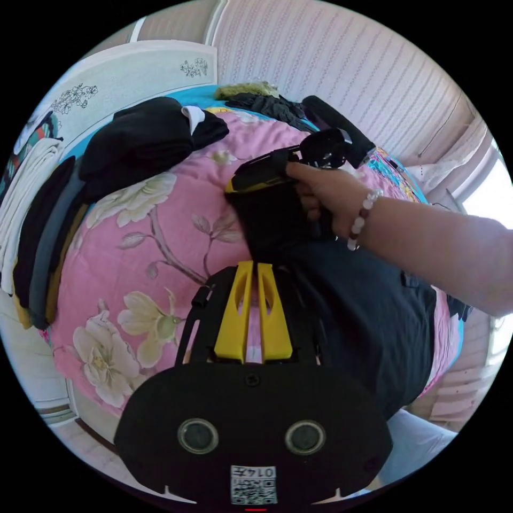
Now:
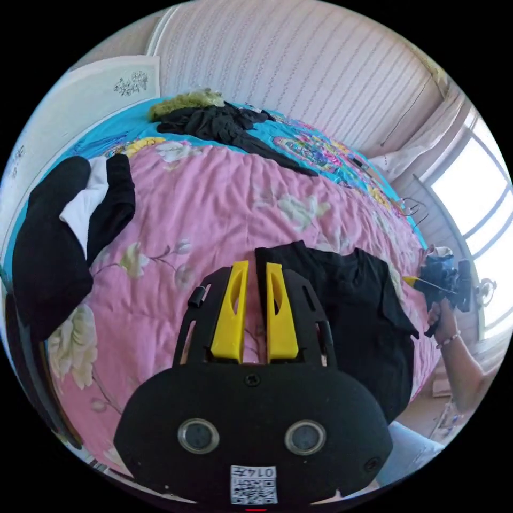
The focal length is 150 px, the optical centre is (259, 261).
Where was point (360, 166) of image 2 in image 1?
[395, 167]
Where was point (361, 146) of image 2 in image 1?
[399, 154]
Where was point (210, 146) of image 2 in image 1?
[273, 120]
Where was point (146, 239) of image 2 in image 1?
[234, 150]
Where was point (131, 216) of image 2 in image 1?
[227, 134]
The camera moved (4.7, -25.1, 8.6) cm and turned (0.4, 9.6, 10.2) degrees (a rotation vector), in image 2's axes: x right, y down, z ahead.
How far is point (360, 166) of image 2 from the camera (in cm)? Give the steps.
In image 1: (395, 167)
Lens distortion: too large to triangulate
Estimated depth ≈ 112.5 cm
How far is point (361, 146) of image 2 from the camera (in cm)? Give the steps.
In image 1: (399, 154)
Lens distortion: too large to triangulate
Estimated depth ≈ 161.1 cm
